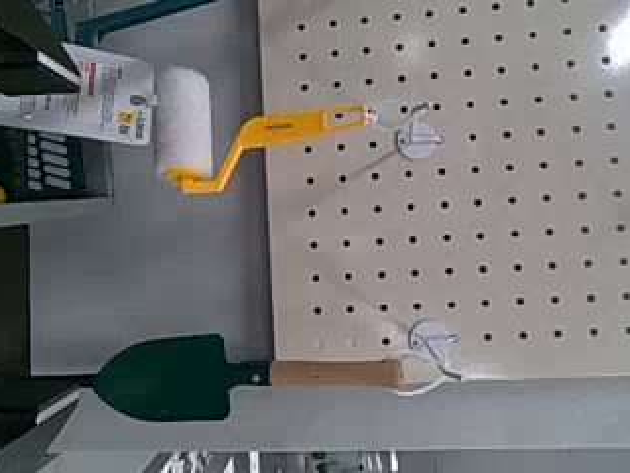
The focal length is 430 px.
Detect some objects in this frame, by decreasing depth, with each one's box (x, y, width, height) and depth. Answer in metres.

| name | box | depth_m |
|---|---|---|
| white adhesive hook | [370, 101, 73, 59] | 0.375 |
| white adhesive hook | [392, 319, 73, 77] | 0.365 |
| yellow handled tool | [165, 104, 205, 91] | 0.311 |
| yellow paint roller | [154, 67, 216, 128] | 0.302 |

